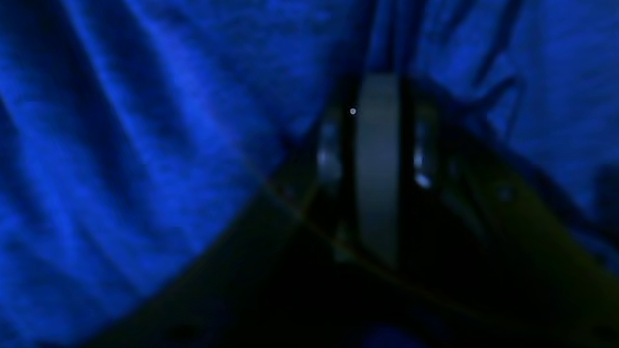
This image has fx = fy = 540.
The depth at point (618, 88) is 8.5 cm.
Of point (202, 333) and point (618, 73), the shallower in depth is point (202, 333).
Between point (202, 333) and point (618, 88), the distance is 7.6 cm.
The distance from the camera to point (597, 67) comes out to 8.6 cm.
The distance from point (618, 73) to point (597, 67) is 0.4 cm.
